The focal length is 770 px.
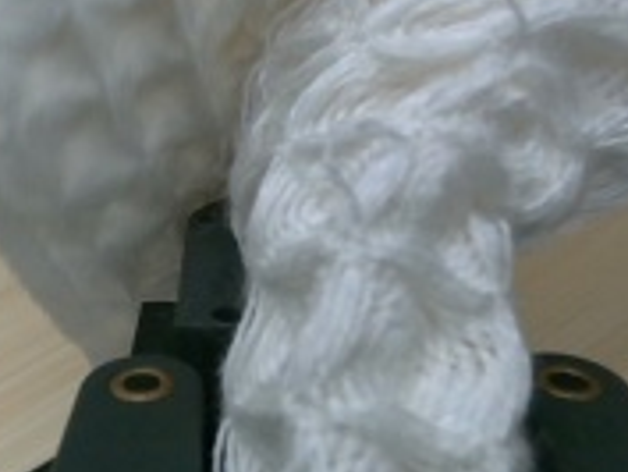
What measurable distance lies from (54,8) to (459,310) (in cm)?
5.3

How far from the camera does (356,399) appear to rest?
0.068m

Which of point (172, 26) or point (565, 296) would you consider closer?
point (172, 26)

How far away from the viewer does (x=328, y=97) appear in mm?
80

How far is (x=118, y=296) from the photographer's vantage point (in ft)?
0.364

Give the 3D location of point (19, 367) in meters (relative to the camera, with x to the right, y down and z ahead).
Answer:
(-0.088, 0.039, 0.224)

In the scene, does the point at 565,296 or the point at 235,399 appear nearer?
the point at 235,399

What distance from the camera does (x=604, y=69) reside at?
0.085m

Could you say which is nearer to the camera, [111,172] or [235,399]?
[235,399]

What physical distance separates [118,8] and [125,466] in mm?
49

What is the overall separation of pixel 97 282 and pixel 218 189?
0.074ft

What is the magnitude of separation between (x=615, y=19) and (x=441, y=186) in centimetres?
2.8

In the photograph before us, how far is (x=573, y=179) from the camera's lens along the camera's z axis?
8.4cm

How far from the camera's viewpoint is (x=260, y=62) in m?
0.090

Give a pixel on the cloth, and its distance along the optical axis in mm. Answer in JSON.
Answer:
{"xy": [345, 47], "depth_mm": 83}

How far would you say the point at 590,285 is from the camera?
0.228 metres

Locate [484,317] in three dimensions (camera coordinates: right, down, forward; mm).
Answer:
(15, 7, 72)

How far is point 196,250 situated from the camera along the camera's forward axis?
0.096 m
